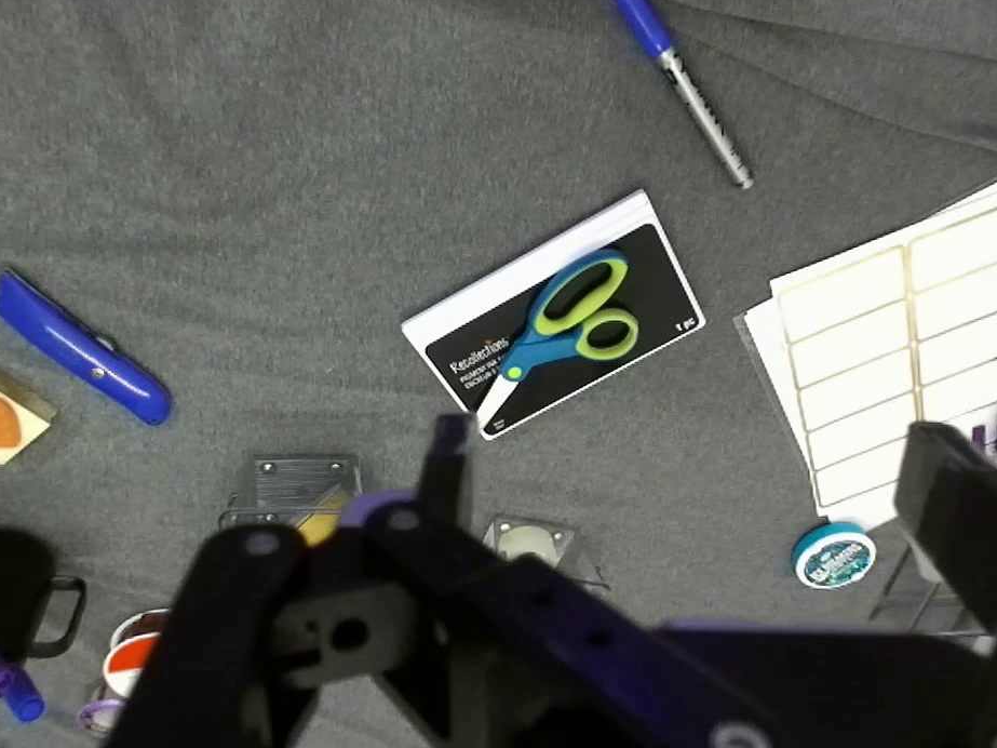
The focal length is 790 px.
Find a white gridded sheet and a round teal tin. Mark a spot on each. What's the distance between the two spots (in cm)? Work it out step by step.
White gridded sheet: at (857, 337), depth ≈ 65.7 cm
Round teal tin: at (834, 557), depth ≈ 78.5 cm
Difference in the image plane ≈ 21.5 cm
Depth difference = 78.5 - 65.7 = 12.8 cm
Total distance = √(difference in the image plane² + depth difference²) = √(21.5² + 12.8²) = 25.0 cm
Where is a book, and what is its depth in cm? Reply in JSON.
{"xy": [664, 285], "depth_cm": 58.1}
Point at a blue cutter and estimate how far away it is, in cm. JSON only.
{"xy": [82, 349], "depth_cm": 54.7}
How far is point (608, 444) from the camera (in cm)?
68.0
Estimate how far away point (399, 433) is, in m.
0.644
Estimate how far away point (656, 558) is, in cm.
77.1
